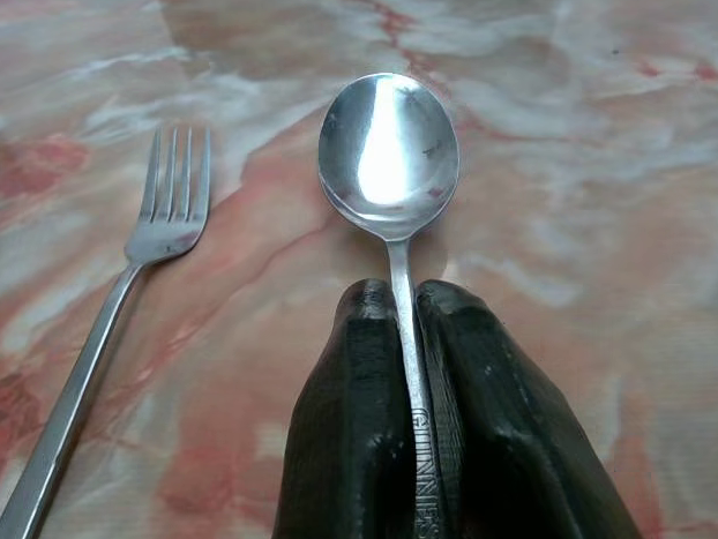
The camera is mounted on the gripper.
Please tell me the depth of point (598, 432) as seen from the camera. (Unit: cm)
9.6 cm
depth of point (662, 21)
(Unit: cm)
24.2 cm
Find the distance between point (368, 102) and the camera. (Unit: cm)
13.7 cm
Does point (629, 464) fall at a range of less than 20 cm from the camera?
yes
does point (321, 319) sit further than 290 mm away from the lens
no
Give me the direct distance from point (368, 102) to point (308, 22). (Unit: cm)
17.0 cm
